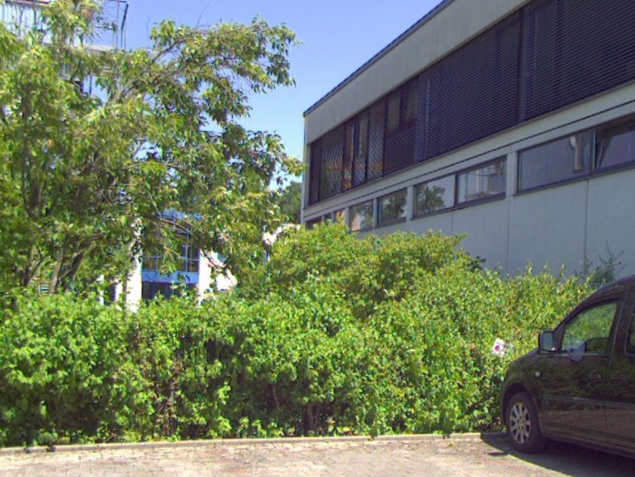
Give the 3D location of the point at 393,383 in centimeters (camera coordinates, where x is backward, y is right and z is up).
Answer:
(-934, 90, -166)

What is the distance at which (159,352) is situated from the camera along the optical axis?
830 cm

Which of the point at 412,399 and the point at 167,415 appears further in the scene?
the point at 412,399

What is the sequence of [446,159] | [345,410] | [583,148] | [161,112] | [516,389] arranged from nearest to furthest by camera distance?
[516,389] → [345,410] → [161,112] → [583,148] → [446,159]

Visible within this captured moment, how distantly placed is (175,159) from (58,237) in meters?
2.78

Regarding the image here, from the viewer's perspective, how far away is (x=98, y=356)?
7902 mm

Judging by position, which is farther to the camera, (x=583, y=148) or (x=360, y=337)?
(x=583, y=148)

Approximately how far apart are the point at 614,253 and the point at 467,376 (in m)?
6.08

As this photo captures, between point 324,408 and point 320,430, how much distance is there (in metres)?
0.39

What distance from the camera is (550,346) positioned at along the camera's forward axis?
7739mm

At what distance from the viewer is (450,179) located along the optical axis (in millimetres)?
20784

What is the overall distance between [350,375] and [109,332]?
8.75 ft

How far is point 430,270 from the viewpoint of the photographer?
13.9 metres

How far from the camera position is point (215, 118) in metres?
13.0

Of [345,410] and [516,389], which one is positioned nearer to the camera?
[516,389]

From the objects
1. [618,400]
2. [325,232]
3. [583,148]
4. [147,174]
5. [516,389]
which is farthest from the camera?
[325,232]

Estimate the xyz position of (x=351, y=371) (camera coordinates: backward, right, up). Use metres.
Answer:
(-8.89, 0.39, -1.44)

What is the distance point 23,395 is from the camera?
26.0 ft

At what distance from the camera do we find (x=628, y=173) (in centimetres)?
1399

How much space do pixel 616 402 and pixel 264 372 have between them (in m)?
3.50

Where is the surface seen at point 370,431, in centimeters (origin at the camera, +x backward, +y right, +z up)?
(-853, 58, -201)

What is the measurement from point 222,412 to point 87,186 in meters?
3.81

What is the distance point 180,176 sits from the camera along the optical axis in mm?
11616
